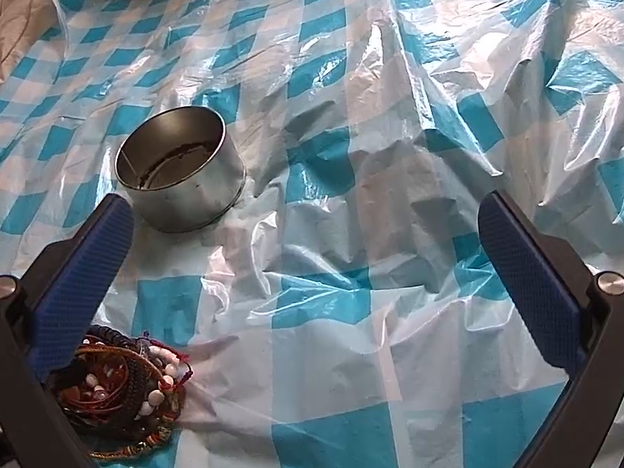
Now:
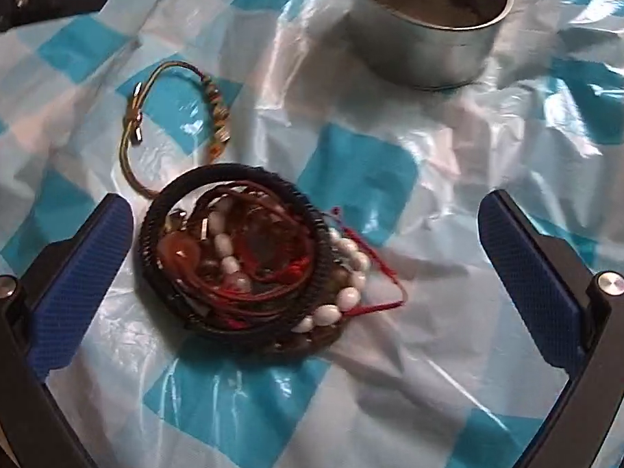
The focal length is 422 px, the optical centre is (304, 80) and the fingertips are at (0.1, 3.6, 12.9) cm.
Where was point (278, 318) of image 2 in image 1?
[123, 408]
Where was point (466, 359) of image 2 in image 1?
[260, 393]
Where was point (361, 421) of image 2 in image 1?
[212, 460]
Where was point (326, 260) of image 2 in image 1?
[136, 365]
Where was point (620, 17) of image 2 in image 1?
[335, 82]
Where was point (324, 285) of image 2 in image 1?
[140, 378]
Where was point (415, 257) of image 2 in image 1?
[205, 342]
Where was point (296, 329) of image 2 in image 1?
[142, 412]
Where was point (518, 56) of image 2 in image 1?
[263, 164]
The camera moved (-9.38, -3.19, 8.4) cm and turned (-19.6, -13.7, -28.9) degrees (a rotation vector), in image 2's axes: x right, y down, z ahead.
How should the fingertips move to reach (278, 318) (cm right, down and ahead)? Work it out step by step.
In image 1: (123, 408)
Lens distortion: too large to triangulate
Estimated depth ≈ 13.0 cm
Right of the camera ≈ -0.9 cm
Down from the camera ≈ 8.3 cm
Offset = (right, down, depth) - fingertips = (-0.9, 8.3, 13.0) - (0.1, 3.6, 12.9) = (-1.0, 4.7, 0.1) cm
Between the fingers? no
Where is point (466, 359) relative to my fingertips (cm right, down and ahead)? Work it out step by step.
In image 1: (260, 393)
Lens distortion: too large to triangulate
Estimated depth ≈ 12.1 cm
Right of the camera ≈ 5.9 cm
Down from the camera ≈ 10.2 cm
Offset = (right, down, depth) - fingertips = (5.9, 10.2, 12.1) - (0.1, 3.6, 12.9) = (5.8, 6.6, -0.8) cm
Between the fingers? no
